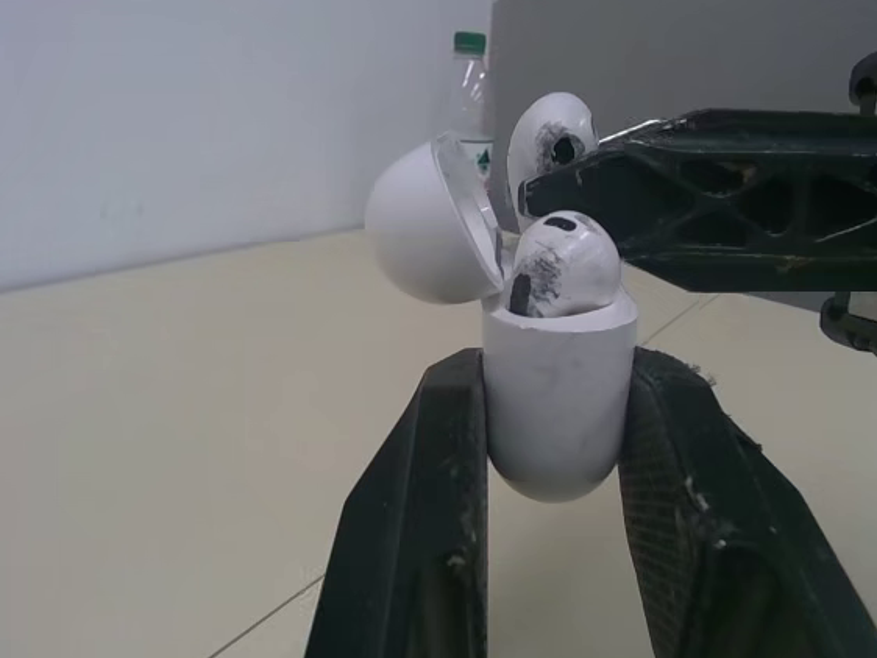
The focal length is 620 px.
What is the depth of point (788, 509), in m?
0.06
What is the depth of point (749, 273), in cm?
9.1
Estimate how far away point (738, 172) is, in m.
0.09
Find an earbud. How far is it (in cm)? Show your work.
Pixel: (567, 261)
Endpoints: (514, 264), (620, 264)
Apparent span = 620 - 514 = 106 px
Real span ≈ 1.3 cm
Depth = focal length * real span / apparent span = 620 * 1.3 / 106 = 7.6 cm
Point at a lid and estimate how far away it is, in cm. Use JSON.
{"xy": [470, 42], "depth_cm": 61.2}
